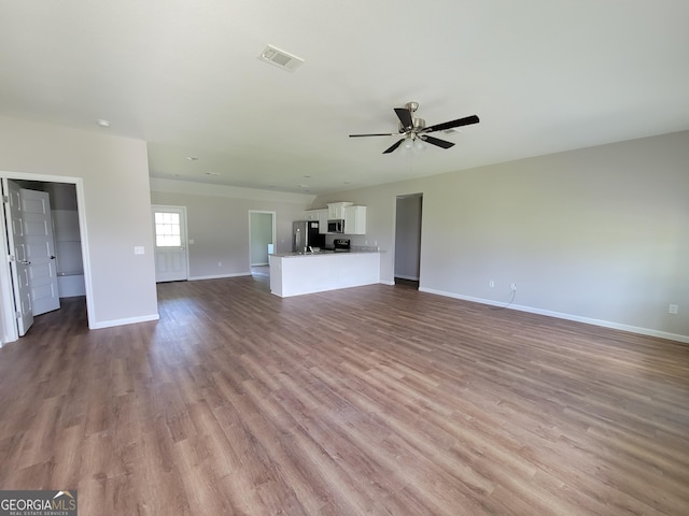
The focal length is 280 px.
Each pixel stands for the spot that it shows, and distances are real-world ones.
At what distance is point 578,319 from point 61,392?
6.41 meters

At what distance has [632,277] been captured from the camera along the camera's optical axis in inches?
153

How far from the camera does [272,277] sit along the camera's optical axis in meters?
6.11

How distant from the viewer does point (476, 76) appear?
2.33 m

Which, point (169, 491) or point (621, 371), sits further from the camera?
point (621, 371)

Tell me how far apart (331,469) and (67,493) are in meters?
1.37

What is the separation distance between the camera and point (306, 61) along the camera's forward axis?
2.13 meters

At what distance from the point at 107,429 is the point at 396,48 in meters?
3.35

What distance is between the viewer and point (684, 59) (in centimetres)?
208

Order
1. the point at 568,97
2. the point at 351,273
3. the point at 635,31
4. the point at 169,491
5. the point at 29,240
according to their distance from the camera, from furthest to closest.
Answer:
the point at 351,273 > the point at 29,240 > the point at 568,97 > the point at 635,31 > the point at 169,491

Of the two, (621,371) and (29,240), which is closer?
(621,371)

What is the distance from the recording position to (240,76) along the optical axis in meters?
2.34

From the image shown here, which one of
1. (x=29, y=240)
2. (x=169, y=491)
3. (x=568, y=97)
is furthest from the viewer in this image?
(x=29, y=240)

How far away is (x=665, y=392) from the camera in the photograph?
2.46 m

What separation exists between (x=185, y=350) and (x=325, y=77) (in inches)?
126

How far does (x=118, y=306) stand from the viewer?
401 cm

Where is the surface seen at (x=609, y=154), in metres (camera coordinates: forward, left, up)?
(3.98, -3.81, 1.49)

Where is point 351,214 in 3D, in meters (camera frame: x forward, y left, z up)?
(7.93, -0.20, 1.25)

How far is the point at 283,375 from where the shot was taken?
2.66m

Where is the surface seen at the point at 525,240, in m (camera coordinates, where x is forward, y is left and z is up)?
(4.86, -3.18, 0.31)

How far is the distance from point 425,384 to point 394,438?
2.58 ft

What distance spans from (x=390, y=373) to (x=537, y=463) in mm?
1278

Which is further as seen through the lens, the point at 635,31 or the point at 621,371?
the point at 621,371
